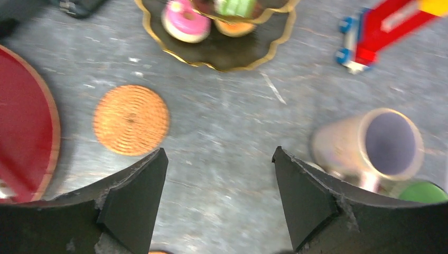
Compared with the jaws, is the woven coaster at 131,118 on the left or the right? Left.
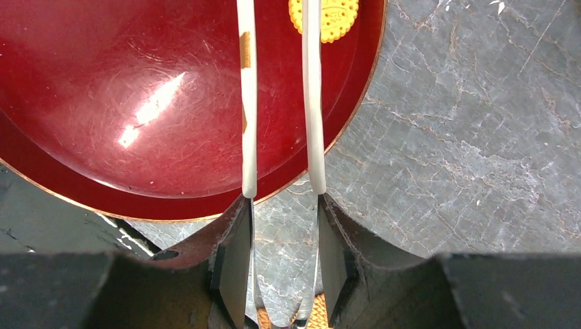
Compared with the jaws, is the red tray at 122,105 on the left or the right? Left.
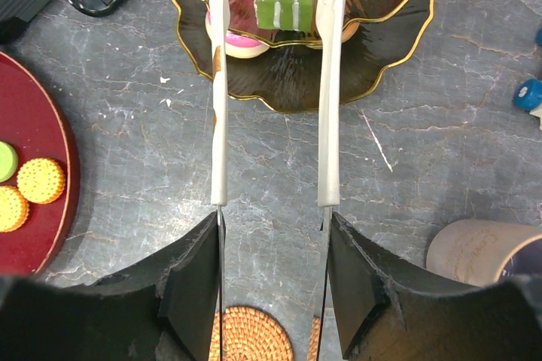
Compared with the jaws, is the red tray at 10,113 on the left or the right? Left.
